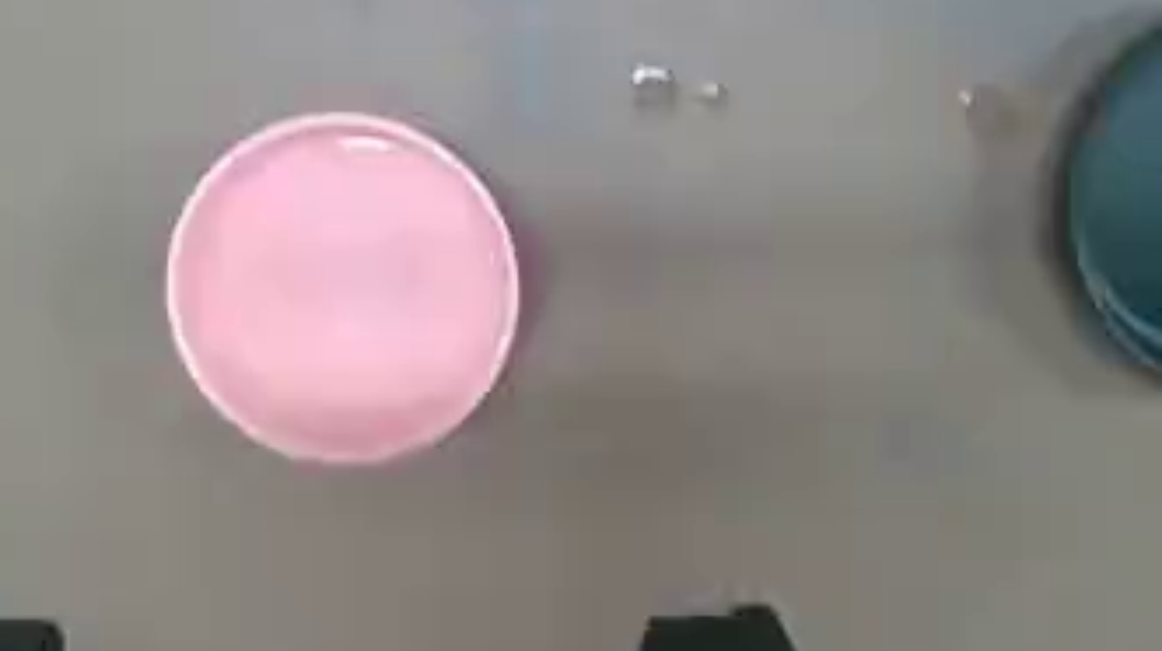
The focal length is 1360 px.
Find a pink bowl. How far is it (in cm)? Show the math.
Position in the image: (344, 264)
Edge pixels: (169, 288), (519, 288)
Size in the image = 519 − 169 = 350 px
Actual size ≈ 13.6 cm
Distance = focal length × actual size ÷ size in the image = 1360 × 13.6 ÷ 350 = 52.8 cm
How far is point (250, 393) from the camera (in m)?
0.538
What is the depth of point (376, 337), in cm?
55.1
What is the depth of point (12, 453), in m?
0.584
